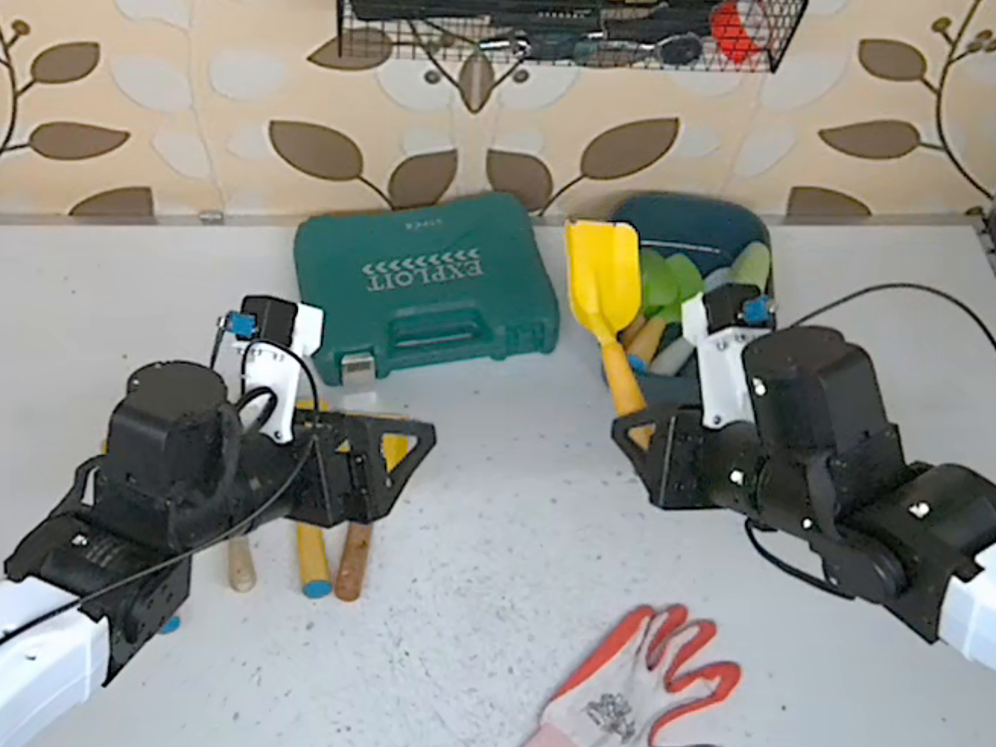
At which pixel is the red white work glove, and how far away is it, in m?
(592, 746), 0.861 m
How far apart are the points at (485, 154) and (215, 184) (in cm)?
30.1
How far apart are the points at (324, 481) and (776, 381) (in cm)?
27.3
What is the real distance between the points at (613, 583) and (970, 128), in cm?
62.7
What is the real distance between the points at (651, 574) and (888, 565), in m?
0.42
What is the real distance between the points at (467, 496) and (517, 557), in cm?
7.4
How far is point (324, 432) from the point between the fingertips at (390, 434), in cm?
10.7
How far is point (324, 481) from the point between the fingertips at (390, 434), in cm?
11.1
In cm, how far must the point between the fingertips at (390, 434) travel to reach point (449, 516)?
23.7
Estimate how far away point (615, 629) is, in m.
0.93
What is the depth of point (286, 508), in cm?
70.6
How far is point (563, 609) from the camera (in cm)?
94.9
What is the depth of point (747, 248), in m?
1.15
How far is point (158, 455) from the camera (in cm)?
60.4
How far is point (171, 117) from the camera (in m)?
1.16
